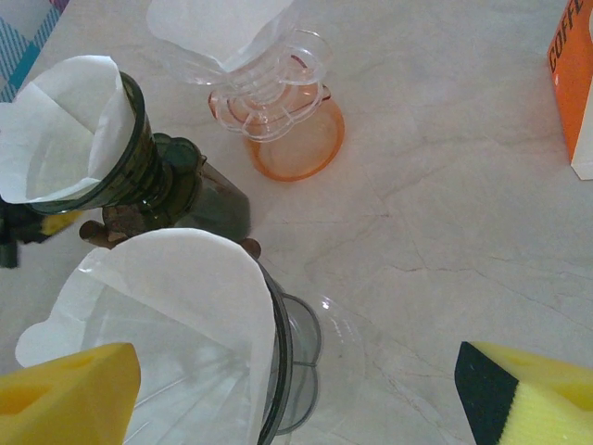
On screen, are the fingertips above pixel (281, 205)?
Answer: No.
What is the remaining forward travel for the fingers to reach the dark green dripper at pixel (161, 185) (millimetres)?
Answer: About 183 mm.
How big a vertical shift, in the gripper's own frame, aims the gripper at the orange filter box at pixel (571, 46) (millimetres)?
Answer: Nudge it 72 mm up.
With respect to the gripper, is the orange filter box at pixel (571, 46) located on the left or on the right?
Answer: Should be right.
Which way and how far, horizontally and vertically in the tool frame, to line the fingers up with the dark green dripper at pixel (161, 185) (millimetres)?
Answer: It's 98 mm left and 20 mm down in the gripper's frame.
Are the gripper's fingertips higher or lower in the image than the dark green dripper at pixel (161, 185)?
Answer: In the image, the gripper's fingertips appear lower than the dark green dripper at pixel (161, 185).
